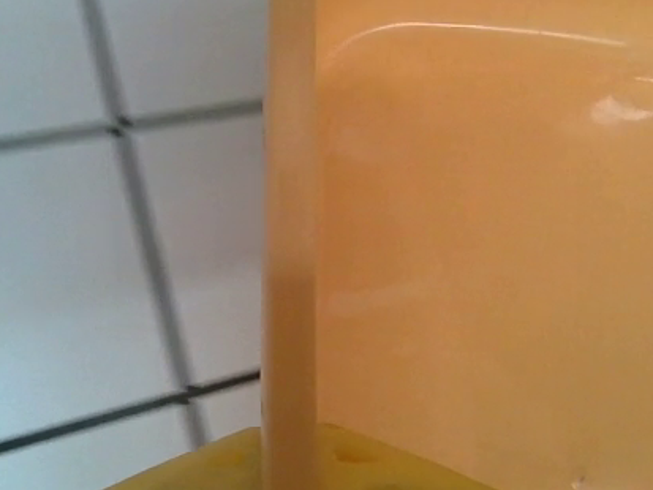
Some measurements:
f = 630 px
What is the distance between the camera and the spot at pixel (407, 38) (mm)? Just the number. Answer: 146
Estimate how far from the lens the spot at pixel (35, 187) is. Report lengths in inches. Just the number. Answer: 8.1
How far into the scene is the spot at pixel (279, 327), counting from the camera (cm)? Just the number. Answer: 6.8
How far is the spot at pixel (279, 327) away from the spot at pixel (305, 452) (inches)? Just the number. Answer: 0.5
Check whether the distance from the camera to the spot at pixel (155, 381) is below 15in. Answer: yep
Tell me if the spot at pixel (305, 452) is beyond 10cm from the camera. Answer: nope
